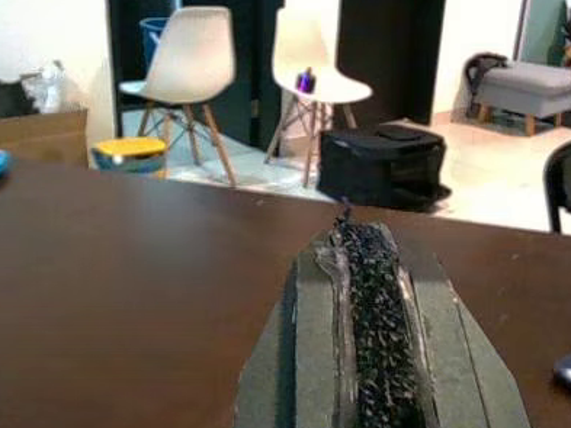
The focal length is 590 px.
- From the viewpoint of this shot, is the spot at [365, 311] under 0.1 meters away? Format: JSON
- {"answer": true}
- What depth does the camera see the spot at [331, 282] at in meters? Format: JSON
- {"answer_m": 0.084}
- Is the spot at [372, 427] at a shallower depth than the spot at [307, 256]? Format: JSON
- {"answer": true}
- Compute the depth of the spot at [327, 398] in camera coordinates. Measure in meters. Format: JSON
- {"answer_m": 0.069}
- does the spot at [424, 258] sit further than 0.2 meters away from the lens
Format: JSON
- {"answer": false}
